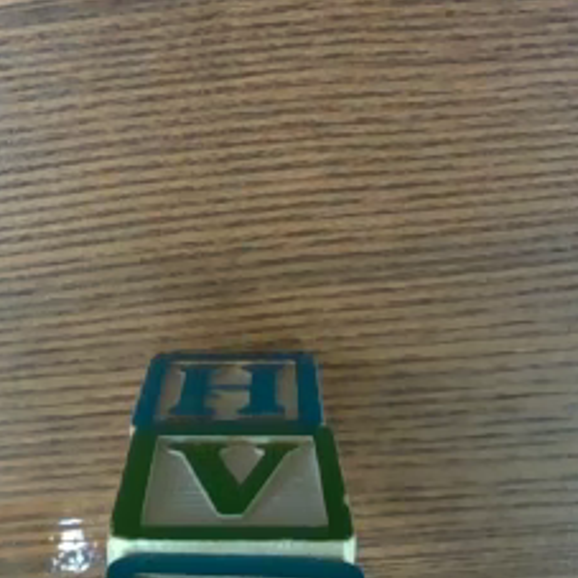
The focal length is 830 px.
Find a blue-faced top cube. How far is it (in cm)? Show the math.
Pixel: (217, 393)
Edge pixels: (143, 392), (319, 392)
Apparent span = 319 - 143 = 176 px
True span ≈ 2.8 cm
Depth = focal length × true span / apparent span = 830 × 2.8 / 176 = 13.2 cm
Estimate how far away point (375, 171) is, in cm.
14.0
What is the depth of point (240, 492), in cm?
10.4
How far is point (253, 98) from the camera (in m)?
0.134
